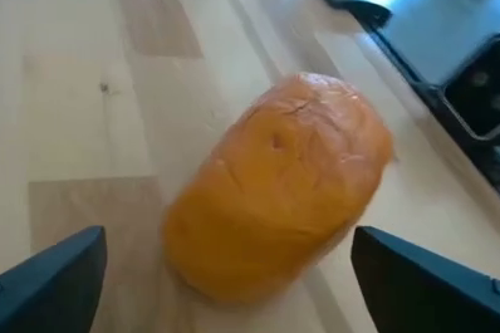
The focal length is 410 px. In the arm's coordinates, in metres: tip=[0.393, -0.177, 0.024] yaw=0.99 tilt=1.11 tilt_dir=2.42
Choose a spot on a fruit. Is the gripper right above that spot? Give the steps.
Fruit: pixel (279, 189)
Going straight down, the gripper lands at: (237, 245)
Gap right in the image ≈ 0.005 m
Gap up in the image ≈ 0.005 m
Image right, in the arm's axes = (cos(yaw), sin(yaw)) = (cos(0.99), sin(0.99)) = (0.549, 0.836)
Image up, in the arm's axes = (-sin(yaw), cos(yaw)) = (-0.836, 0.549)
Move = gap right × image right + gap up × image up = 0.005 × (0.549, 0.836) + 0.005 × (-0.836, 0.549) = (-0.001, 0.007) m
Target = tip + move = (0.393, -0.177) + (-0.001, 0.007) = (0.392, -0.170) m
Length of the move = √((-0.001)² + 0.007²) = 0.007 m
Lined up (within 0.02 m)? 0.007 < 0.02, so yes
